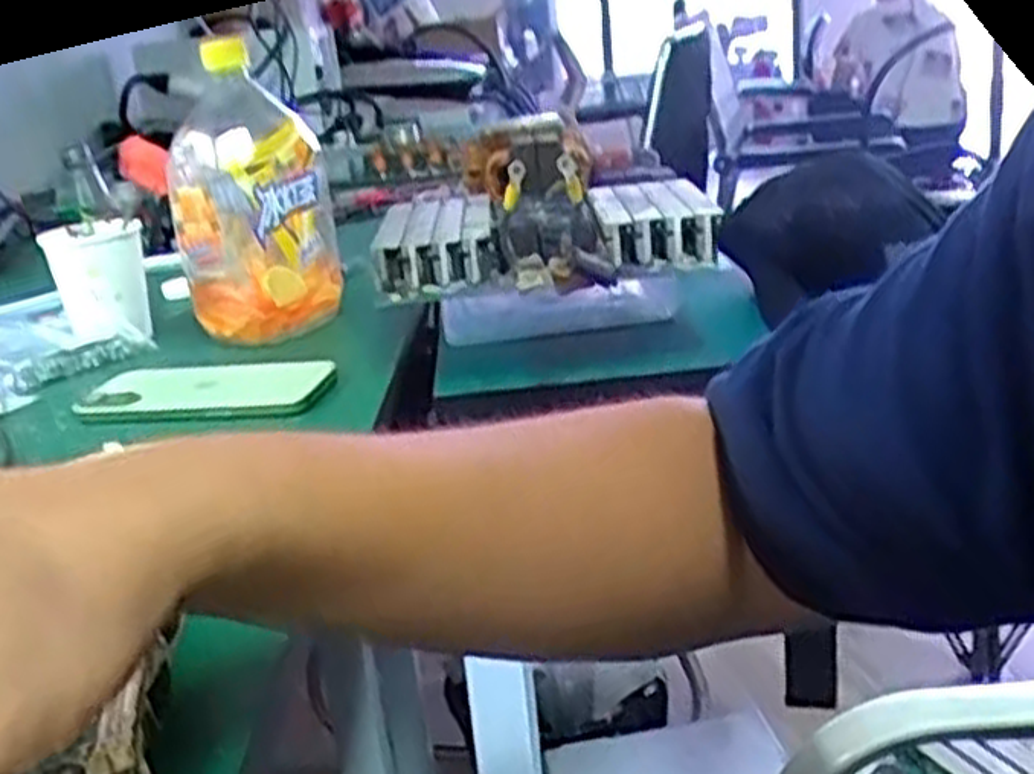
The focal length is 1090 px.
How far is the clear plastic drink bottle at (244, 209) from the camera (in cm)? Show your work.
Edges: (218, 37), (276, 342)
Real size parallel to the image plane: about 21.2 cm
Apparent size = sqrt((276 - 218)^2 + (342 - 37)^2) = 310 px
Depth = focal length * real size / apparent size = 1090 * 21.2 / 310 = 74.5 cm
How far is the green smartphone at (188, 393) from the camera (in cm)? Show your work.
Edges: (73, 404), (325, 391)
Real size parallel to the image plane: about 14.9 cm
Apparent size = sqrt((325 - 73)^2 + (404 - 391)^2) = 252 px
Depth = focal length * real size / apparent size = 1090 * 14.9 / 252 = 64.4 cm
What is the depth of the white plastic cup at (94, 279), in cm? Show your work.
Edges: (97, 221), (97, 334)
Real size parallel to the image plane: about 8.0 cm
Apparent size = 334 - 221 = 113 px
Depth = focal length * real size / apparent size = 1090 * 8.0 / 113 = 77.2 cm
